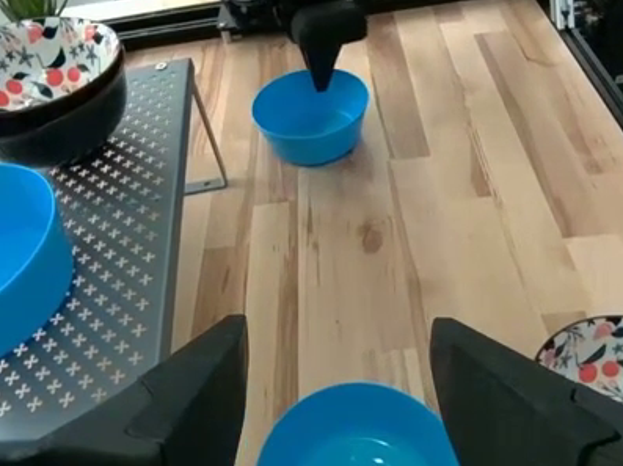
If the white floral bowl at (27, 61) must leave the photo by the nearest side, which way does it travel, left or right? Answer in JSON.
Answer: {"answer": "left"}
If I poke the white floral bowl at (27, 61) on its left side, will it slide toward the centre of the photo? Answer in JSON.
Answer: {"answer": "yes"}
